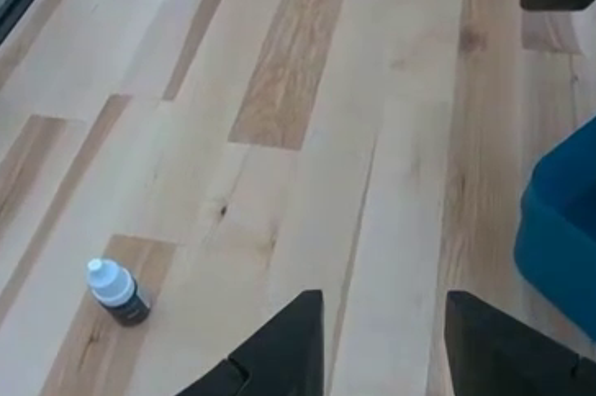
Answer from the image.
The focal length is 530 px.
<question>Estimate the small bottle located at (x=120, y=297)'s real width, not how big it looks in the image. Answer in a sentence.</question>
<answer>Edge to edge, the small bottle located at (x=120, y=297) spans 18 mm.</answer>
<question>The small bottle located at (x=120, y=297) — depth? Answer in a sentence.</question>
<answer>The scene depth at the small bottle located at (x=120, y=297) is 242 mm.</answer>
